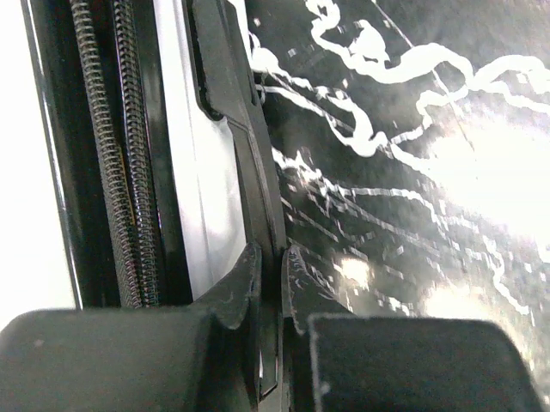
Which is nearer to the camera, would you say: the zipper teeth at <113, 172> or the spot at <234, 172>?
The zipper teeth at <113, 172>

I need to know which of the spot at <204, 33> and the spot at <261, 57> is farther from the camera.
The spot at <261, 57>

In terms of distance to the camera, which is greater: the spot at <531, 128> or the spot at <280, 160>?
The spot at <280, 160>

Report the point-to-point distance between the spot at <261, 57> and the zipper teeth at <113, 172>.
About 13.3 centimeters

